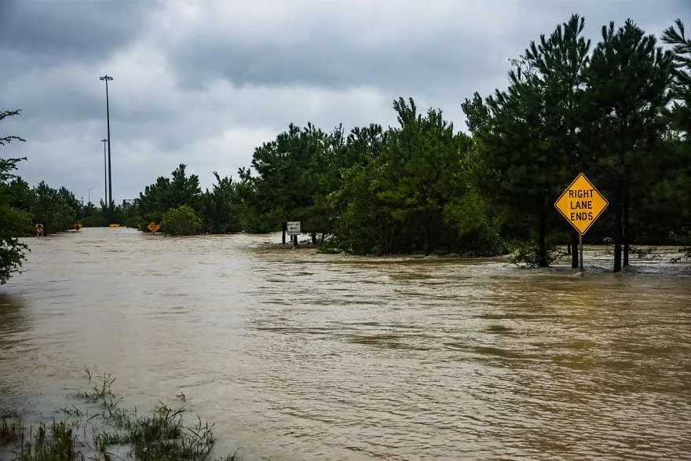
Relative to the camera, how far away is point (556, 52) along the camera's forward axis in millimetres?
26625

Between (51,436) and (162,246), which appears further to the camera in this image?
(162,246)

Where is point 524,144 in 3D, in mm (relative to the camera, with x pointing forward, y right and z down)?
(26359, 6564, -3160)

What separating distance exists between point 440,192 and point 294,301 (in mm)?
20960

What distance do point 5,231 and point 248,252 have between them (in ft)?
78.7

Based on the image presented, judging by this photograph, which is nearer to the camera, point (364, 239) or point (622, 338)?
point (622, 338)

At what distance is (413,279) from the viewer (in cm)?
2266

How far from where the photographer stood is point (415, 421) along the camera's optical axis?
6.57 m

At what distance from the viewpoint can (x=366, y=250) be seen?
38.9 metres

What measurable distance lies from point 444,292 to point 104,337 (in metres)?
9.18

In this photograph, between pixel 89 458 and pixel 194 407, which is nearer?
pixel 89 458

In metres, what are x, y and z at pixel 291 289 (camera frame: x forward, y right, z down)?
(19.98, -1.49, 1.63)

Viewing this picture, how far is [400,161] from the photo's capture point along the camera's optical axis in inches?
1487

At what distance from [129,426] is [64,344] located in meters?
5.53

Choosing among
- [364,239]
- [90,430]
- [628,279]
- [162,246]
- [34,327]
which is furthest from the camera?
[162,246]

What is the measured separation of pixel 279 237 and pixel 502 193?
5306cm

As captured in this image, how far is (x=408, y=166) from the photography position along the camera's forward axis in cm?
3628

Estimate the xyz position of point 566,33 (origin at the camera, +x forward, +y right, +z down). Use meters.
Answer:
(26.61, 8.16, -7.28)

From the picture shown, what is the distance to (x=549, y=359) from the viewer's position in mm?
9328

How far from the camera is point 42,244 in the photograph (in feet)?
194

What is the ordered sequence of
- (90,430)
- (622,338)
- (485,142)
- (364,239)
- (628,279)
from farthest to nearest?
(364,239)
(485,142)
(628,279)
(622,338)
(90,430)

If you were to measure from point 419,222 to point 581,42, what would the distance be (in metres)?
13.9

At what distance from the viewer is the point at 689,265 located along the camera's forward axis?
2745 centimetres
